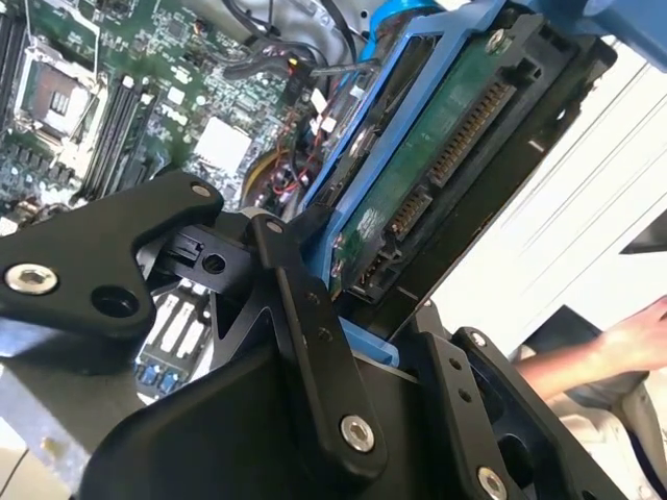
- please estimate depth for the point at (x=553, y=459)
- That's 3.5 inches.
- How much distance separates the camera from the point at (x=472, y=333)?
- Around 4.8 inches.
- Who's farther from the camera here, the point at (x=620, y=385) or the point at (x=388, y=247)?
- The point at (x=620, y=385) is farther.
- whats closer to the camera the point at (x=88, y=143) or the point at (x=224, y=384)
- The point at (x=224, y=384) is nearer.
